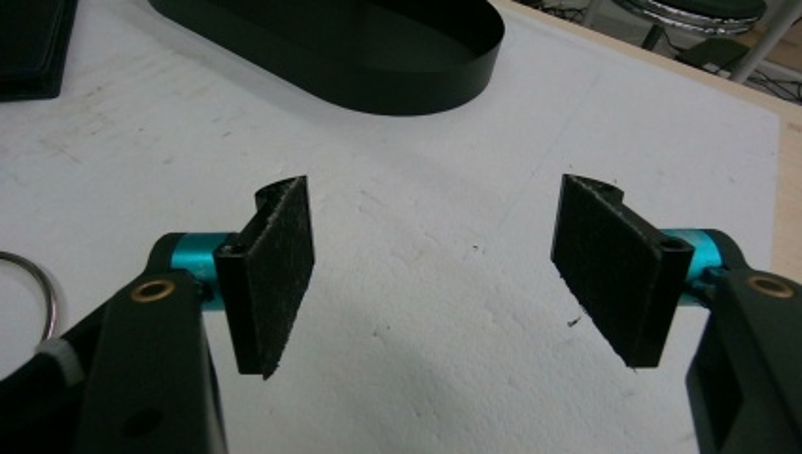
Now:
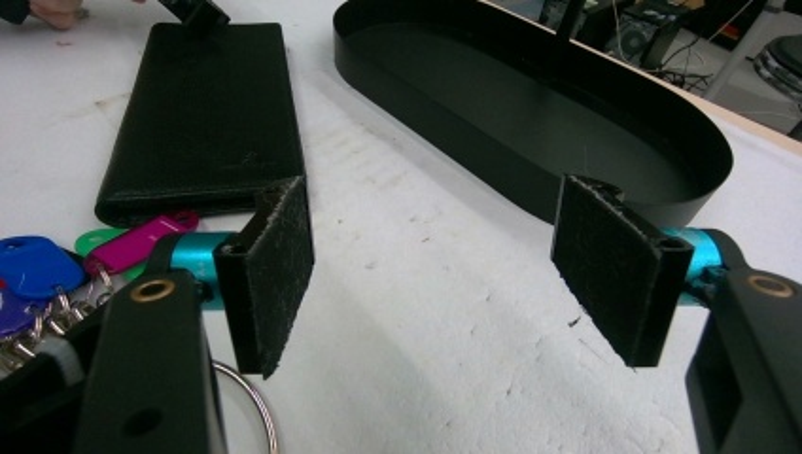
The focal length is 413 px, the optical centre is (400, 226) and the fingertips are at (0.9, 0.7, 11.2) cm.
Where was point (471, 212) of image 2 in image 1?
[275, 108]
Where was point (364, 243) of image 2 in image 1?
[163, 143]
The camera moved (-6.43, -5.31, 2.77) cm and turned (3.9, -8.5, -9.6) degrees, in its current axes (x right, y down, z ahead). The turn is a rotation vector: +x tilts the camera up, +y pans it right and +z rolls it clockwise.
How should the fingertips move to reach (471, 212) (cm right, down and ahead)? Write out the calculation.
Match in image 1: (275, 108)
Lens distortion: small
Without the rotation = (275, 108) rotated by (-3.9, 8.5, 9.6) degrees = (359, 128)
Shift in x = 359 − 471 = -112 px
Pixels from centre = 359 − 400 = -41 px
Depth = (focal length × move right − pixels from centre × move ahead) ÷ shift = (413 × (-6.43) − (-41) × 2.77) ÷ (-112) = (-2655.59 − (-113.57)) ÷ (-112) = -2542.02 ÷ (-112) = 22.7 cm
Right of the camera = (x − centre x) × depth ÷ focal length = (471 − 400) × 22.7 ÷ 413 = 3.9 cm
Down from the camera = (y − centre y) × depth ÷ focal length = (212 − 226) × 22.7 ÷ 413 = -0.8 cm
From the fingertips = (right, down, depth) − fingertips = (3.9, -0.8, 22.7) − (0.9, 0.7, 11.2) = (3.0, -1.5, 11.5) cm
Between the fingers? no
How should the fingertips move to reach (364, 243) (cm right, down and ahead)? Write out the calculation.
Match in image 1: (163, 143)
Lens distortion: small
Without the rotation = (163, 143) rotated by (-3.9, 8.5, 9.6) degrees = (254, 146)
Shift in x = 254 − 364 = -110 px
Pixels from centre = 254 − 400 = -146 px
Depth = (focal length × move right − pixels from centre × move ahead) ÷ shift = (413 × (-6.43) − (-146) × 2.77) ÷ (-110) = (-2655.59 − (-404.42)) ÷ (-110) = -2251.17 ÷ (-110) = 20.5 cm
Right of the camera = (x − centre x) × depth ÷ focal length = (364 − 400) × 20.5 ÷ 413 = -1.8 cm
Down from the camera = (y − centre y) × depth ÷ focal length = (243 − 226) × 20.5 ÷ 413 = 0.8 cm
From the fingertips = (right, down, depth) − fingertips = (-1.8, 0.8, 20.5) − (0.9, 0.7, 11.2) = (-2.7, 0.1, 9.3) cm
Between the fingers? no
